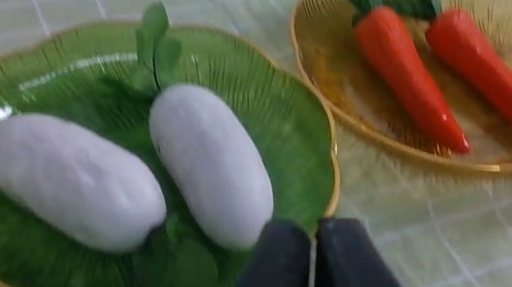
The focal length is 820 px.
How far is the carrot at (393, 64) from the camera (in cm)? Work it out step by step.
True span ≈ 3.3 cm
Endpoints: (378, 73), (417, 51)
Span in the image = sqrt((417 - 378)^2 + (73 - 51)^2) = 45 px
Distance = focal length * true span / span in the image = 820 * 3.3 / 45 = 60.1 cm
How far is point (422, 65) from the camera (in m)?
0.620
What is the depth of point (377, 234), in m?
0.519
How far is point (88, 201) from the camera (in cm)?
45.7
